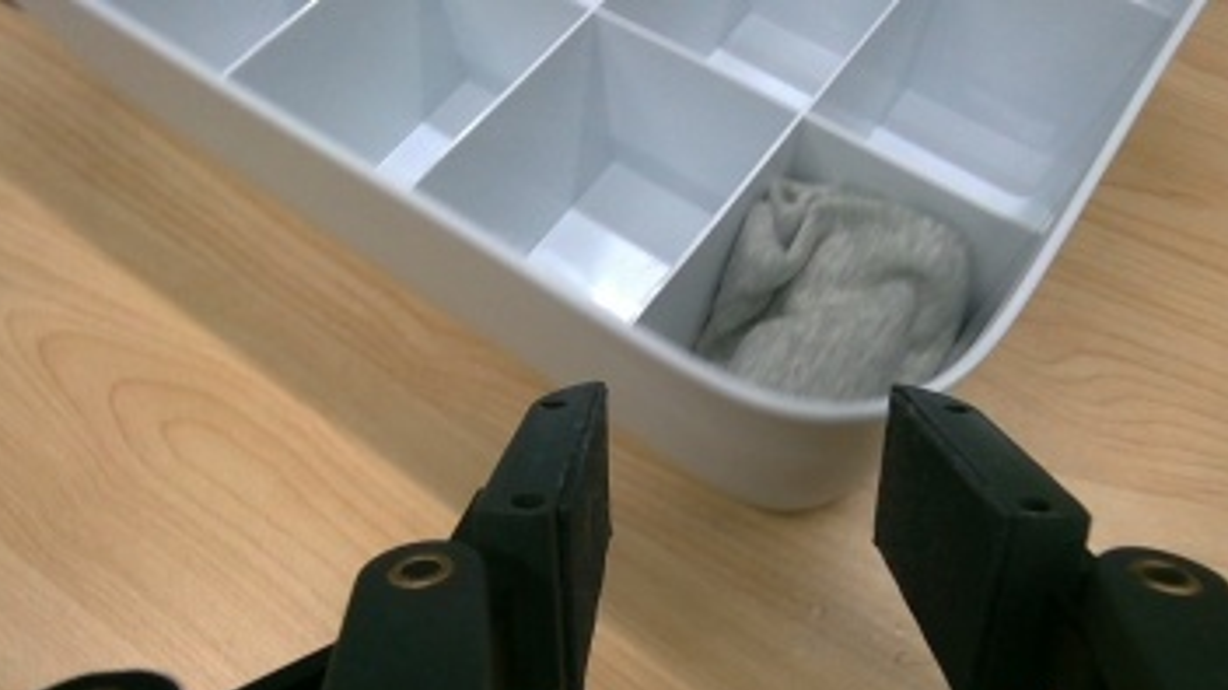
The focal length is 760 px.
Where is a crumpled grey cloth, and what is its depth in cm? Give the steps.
Pixel: (844, 288)
Opposite edges: (732, 258), (951, 340)
Apparent span = √((951 − 732)² + (340 − 258)²) = 234 px
Physical span ≈ 5.6 cm
Distance = focal length × physical span / apparent span = 760 × 5.6 / 234 = 18.2 cm
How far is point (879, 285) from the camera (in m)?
0.179
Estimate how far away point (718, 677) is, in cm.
18.2
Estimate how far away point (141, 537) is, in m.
0.197
